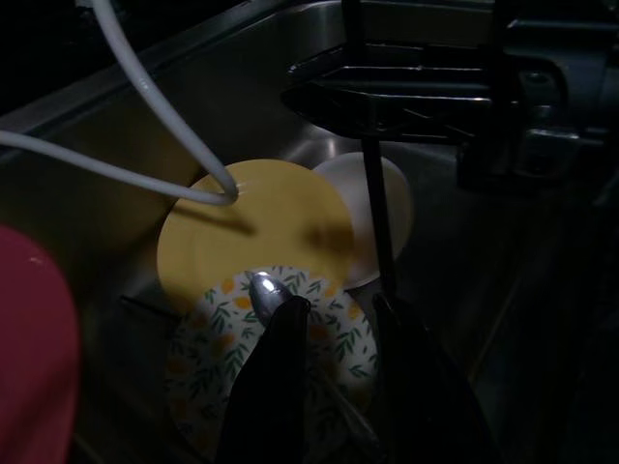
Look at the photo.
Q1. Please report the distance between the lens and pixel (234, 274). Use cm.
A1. around 39.2 cm

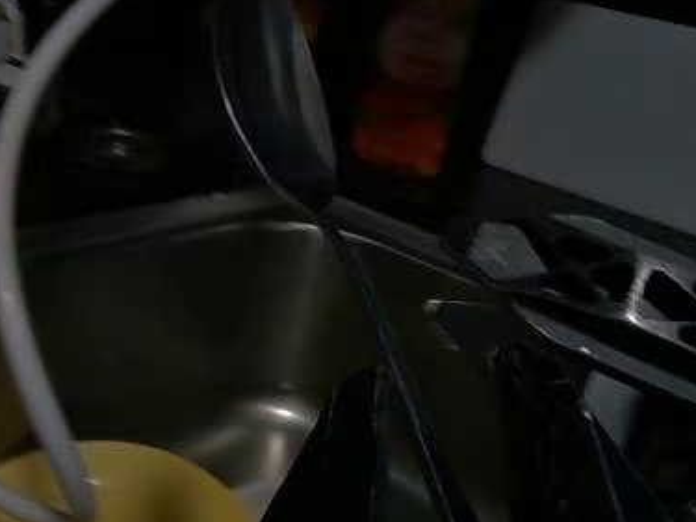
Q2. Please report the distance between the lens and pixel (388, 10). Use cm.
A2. around 62.3 cm

